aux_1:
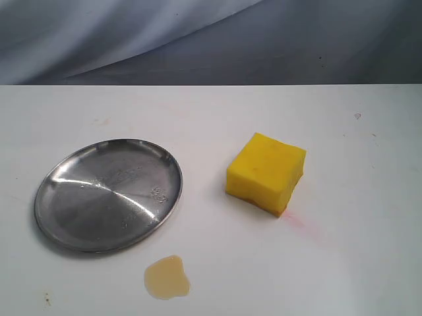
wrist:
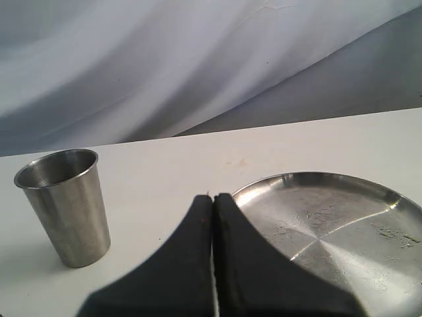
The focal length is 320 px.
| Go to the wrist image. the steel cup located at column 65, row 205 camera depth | 32.6 cm |
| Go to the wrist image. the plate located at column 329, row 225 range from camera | 38.3 cm |
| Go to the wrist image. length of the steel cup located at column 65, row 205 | 13.5 cm |
